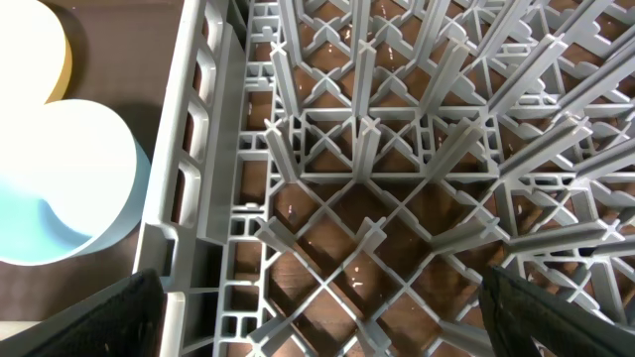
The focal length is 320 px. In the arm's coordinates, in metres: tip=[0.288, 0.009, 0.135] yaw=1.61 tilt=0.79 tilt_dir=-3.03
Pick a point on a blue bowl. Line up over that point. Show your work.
Blue bowl: pixel (68, 188)
Going straight down, the gripper lands at: (329, 296)
Error right in the picture ~ -0.219 m
Error up in the picture ~ 0.083 m
Picture right, in the arm's axes = (cos(yaw), sin(yaw)) = (cos(1.61), sin(1.61)) = (-0.039, 0.999)
Picture up, in the arm's axes = (-sin(yaw), cos(yaw)) = (-0.999, -0.039)
Move = error right * picture right + error up * picture up = -0.219 * (-0.039, 0.999) + 0.083 * (-0.999, -0.039) = (-0.074, -0.222) m
Target = tip + move = (0.288, 0.009) + (-0.074, -0.222) = (0.214, -0.213) m
Length of the move = sqrt((-0.074)**2 + (-0.222)**2) = 0.234 m
Lined up to begin with (within 0.02 m)? 0.234 >= 0.02, so no
